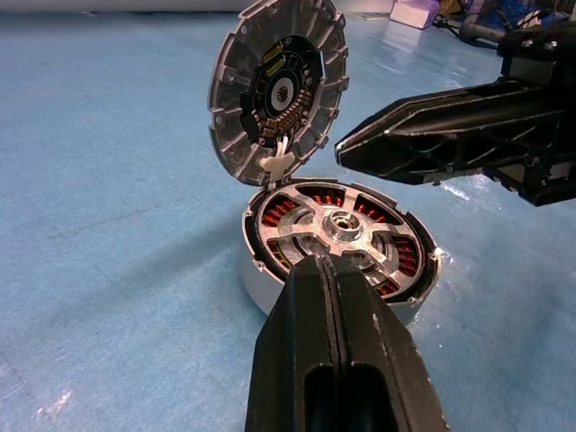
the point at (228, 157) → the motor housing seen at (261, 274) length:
5.2 cm
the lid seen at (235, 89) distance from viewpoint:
14.0 cm
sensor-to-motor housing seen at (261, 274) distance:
14.7 cm
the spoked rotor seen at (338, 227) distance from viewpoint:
16.8 cm
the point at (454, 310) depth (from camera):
19.1 cm
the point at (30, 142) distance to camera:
24.0 cm
